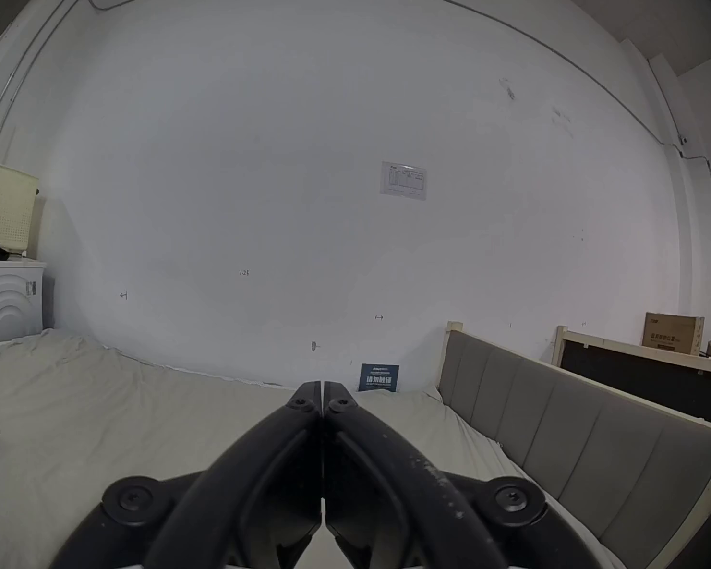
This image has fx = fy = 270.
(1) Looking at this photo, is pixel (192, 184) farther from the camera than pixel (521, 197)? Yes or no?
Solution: No.
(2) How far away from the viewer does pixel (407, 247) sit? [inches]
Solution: 47.7
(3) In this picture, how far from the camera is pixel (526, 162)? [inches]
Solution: 51.7
